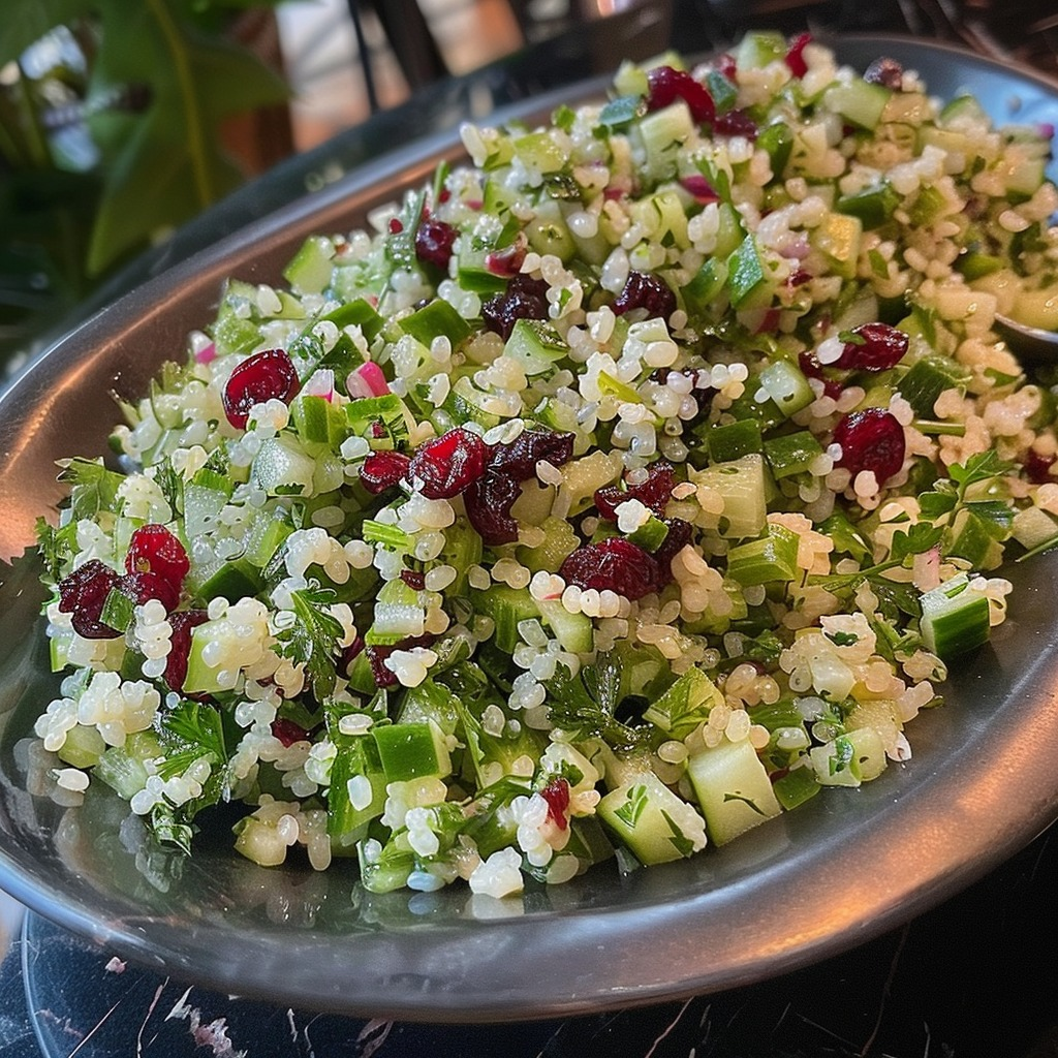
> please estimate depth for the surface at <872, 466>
24.1 cm
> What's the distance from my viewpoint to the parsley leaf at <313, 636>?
22.0 cm
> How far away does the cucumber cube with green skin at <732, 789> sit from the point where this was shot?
21.1 cm
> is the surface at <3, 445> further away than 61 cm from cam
no
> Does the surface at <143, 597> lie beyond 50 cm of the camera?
no
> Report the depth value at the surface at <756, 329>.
25.5 cm
